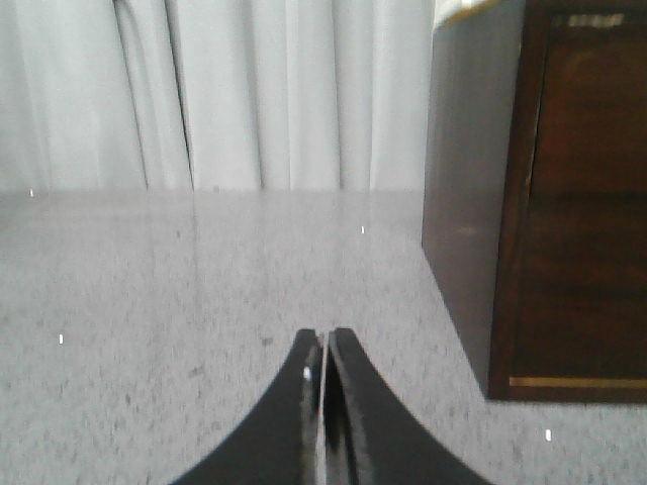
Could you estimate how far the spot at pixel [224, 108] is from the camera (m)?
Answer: 0.756 meters
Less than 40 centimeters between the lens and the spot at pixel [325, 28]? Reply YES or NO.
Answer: NO
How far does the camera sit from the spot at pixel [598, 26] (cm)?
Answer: 22.3 centimeters
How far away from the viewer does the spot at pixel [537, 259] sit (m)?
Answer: 0.260 meters
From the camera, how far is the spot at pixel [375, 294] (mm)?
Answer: 420 millimeters
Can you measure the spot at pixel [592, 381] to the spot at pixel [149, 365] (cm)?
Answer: 26.7 centimeters
